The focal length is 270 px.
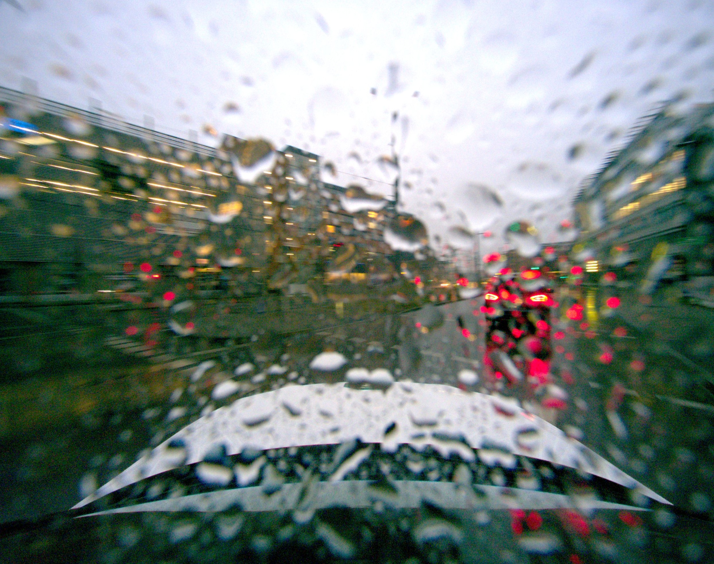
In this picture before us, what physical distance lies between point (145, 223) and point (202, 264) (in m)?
25.2

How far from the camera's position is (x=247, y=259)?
46655 mm

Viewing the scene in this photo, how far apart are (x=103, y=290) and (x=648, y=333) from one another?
49.3 m

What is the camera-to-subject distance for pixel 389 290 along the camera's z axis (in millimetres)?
45347

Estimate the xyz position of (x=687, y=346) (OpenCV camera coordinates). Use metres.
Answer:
(7.34, 1.46, 6.02)

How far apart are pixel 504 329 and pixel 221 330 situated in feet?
27.3

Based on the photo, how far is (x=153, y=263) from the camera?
37365mm

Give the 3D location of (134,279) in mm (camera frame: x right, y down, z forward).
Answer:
(-31065, -132, 36430)

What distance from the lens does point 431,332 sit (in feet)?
26.3

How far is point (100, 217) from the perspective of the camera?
111ft

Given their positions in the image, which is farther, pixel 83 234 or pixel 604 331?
pixel 83 234

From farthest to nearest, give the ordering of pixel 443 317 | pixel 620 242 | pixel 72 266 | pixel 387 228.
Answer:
1. pixel 620 242
2. pixel 72 266
3. pixel 387 228
4. pixel 443 317

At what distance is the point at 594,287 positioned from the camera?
5318cm

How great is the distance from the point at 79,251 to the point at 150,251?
6864 millimetres

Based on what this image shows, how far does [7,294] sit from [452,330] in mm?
46946

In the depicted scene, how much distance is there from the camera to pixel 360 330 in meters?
8.38

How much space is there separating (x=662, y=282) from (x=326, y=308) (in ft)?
157

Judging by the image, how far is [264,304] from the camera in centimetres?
814

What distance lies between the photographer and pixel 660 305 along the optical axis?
45.1 ft

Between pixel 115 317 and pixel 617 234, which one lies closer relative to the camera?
pixel 115 317

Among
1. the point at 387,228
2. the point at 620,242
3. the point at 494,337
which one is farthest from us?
the point at 620,242

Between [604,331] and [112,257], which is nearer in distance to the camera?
[604,331]

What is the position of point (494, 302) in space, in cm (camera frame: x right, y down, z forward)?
(406, 67, 821)
